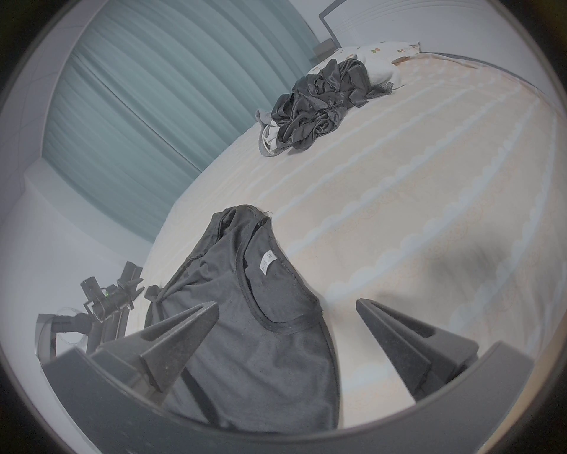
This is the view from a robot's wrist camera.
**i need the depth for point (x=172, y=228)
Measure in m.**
Point (x=172, y=228) sits about 0.76m away.

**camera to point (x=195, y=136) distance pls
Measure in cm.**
About 124cm.

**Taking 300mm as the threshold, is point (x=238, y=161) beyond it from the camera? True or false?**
True.

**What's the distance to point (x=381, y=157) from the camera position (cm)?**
Somewhere near 18cm.

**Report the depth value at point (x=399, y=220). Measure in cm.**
13cm.

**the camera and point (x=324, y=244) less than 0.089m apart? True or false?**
False.

